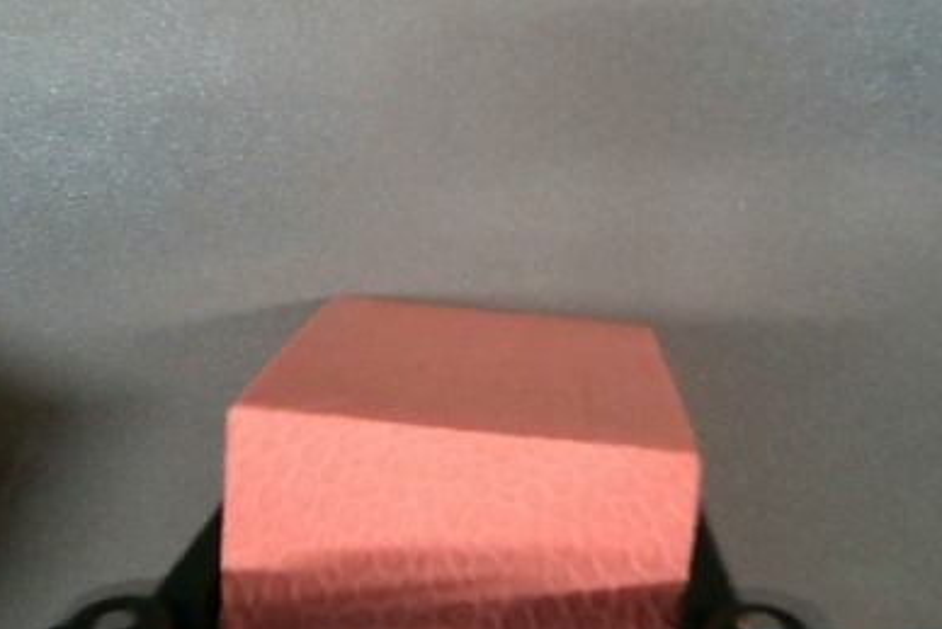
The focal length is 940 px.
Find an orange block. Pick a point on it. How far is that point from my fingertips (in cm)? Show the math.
Where the fingertips would meet: pixel (463, 558), depth ~ 16.4 cm
Orange block: pixel (462, 496), depth ~ 11.9 cm
Forward = object depth - fingertip depth = 11.9 - 16.4 = -4.5 cm
Right of the fingertips ~ 0.3 cm
Down from the fingertips ~ -2.5 cm
Total distance = sqrt(forward**2 + right**2 + down**2) = sqrt((-4.5)**2 + 0.3**2 + (-2.5)**2) = 5.2 cm
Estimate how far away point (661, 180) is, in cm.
17.4
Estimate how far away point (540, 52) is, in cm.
17.1
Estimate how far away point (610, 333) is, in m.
0.170
